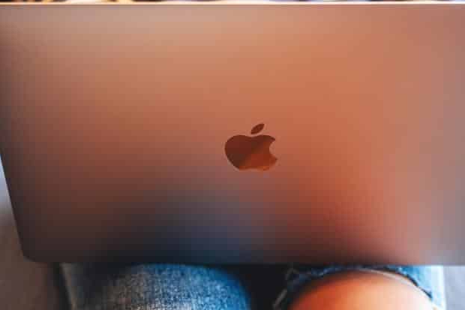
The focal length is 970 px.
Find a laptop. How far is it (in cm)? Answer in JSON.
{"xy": [252, 127], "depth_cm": 56.1}
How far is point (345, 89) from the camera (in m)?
0.551
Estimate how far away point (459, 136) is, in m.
0.568
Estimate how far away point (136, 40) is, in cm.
54.5
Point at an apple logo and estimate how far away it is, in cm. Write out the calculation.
Position in the image: (250, 150)
Edges: (225, 150), (277, 158)
Apparent size = √((277 - 225)² + (158 - 150)²) = 53 px
True size ≈ 3.2 cm
Depth = focal length × true size / apparent size = 970 × 3.2 / 53 = 58.6 cm
